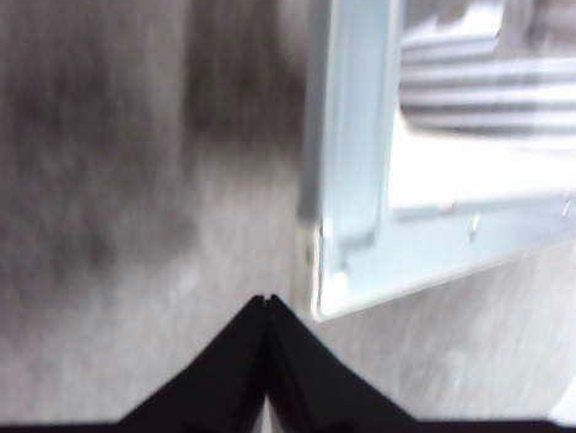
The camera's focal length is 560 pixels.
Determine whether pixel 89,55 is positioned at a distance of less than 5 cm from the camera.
No.

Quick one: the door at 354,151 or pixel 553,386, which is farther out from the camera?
Pixel 553,386 is further away.

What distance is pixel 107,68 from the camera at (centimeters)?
Its depth is about 12.5 cm.

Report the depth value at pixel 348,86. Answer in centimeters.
It's 11.7 cm away.

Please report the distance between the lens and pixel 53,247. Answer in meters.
Maybe 0.121 m.

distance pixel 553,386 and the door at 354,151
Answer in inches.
Best guess: 20.5 in.

